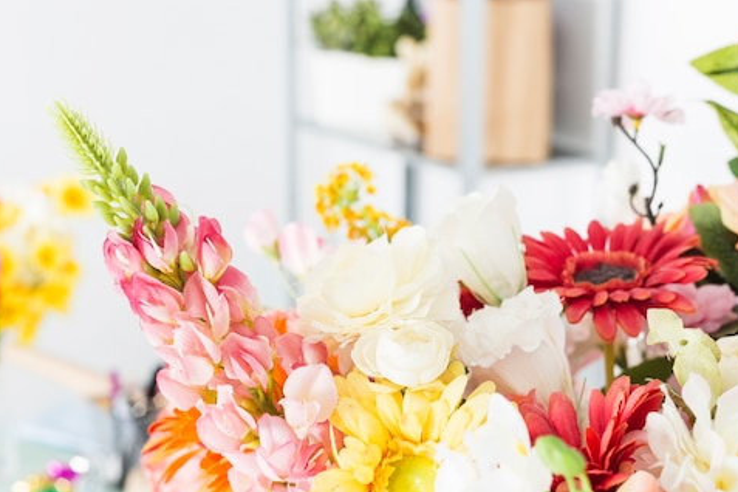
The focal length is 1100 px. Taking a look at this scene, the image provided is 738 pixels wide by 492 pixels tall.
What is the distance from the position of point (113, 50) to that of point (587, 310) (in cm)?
215

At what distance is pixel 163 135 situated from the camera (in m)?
2.48

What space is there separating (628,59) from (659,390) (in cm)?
108

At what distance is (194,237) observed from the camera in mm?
343

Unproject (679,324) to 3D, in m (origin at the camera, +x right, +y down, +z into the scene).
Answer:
(0.10, 0.03, 0.36)

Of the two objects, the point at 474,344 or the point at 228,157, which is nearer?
the point at 474,344

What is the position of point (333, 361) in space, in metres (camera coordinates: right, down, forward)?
(-0.01, 0.04, 0.39)

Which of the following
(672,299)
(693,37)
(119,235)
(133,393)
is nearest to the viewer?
(119,235)

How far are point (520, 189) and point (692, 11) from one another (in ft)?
1.80

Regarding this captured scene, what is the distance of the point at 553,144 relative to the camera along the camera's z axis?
1676 mm

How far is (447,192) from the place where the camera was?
1.92 m

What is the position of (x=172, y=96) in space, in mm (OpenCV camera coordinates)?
(-445, -338, 2471)

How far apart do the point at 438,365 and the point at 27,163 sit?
2171mm

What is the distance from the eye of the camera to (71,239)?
1.45 m

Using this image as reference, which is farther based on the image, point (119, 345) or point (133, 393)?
point (119, 345)

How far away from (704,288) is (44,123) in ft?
6.95

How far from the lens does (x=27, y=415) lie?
246 cm

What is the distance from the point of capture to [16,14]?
2318 millimetres

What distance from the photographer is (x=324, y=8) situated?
2261mm

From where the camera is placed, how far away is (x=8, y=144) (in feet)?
7.72

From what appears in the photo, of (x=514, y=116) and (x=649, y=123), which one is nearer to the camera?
(x=649, y=123)

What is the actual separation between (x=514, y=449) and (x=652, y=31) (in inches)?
43.1

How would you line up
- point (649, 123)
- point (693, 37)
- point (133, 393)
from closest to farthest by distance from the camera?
point (649, 123), point (693, 37), point (133, 393)
